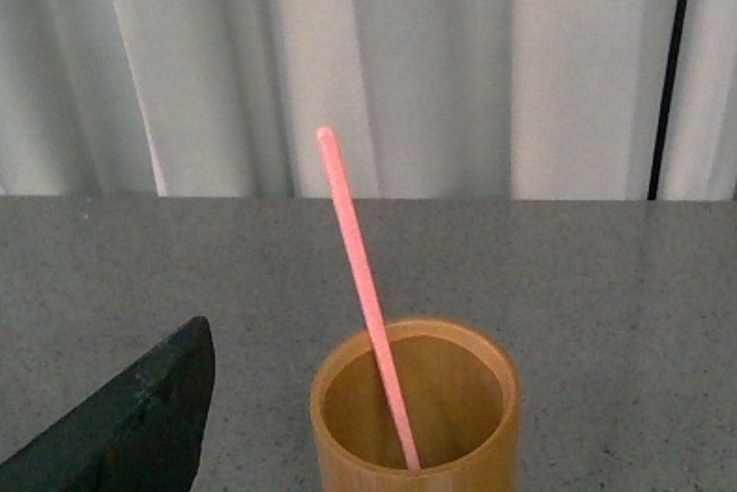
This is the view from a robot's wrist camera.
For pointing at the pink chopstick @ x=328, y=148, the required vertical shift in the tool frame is down.
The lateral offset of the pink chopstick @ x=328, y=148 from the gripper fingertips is 2.2 inches to the left.
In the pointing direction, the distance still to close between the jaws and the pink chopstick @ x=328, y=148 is 7.6 inches.
